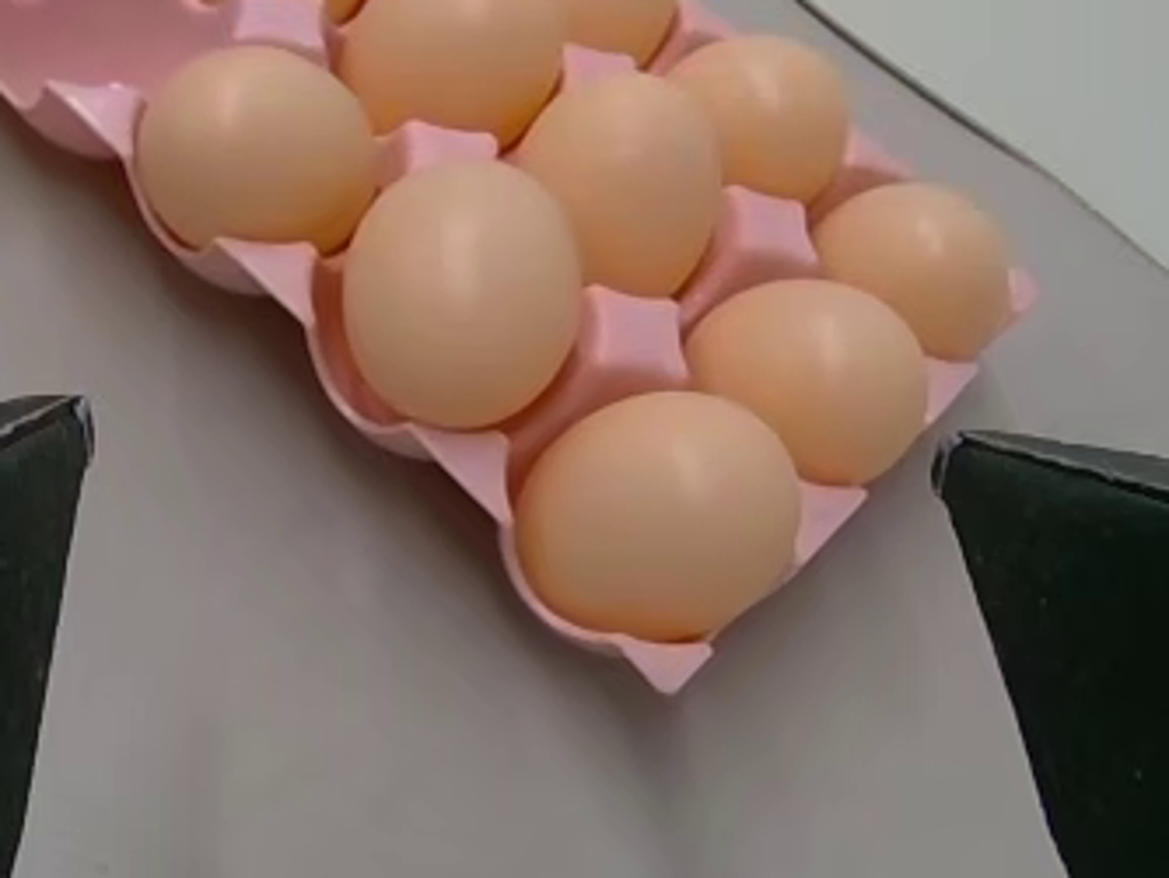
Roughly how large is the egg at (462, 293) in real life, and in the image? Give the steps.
Real span ~ 4.4 cm
Opposite edges: (462, 162), (462, 428)
Apparent span = 428 - 162 = 266 px
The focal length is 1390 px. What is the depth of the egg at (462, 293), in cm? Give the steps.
Depth = focal length * real span / apparent span = 1390 * 4.4 / 266 = 23.0 cm
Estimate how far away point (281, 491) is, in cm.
24.2
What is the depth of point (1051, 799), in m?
0.09
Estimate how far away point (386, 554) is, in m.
0.24
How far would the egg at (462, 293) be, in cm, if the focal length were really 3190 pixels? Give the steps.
Depth = focal length * real span / apparent span = 3190 * 4.4 / 266 = 52.8 cm
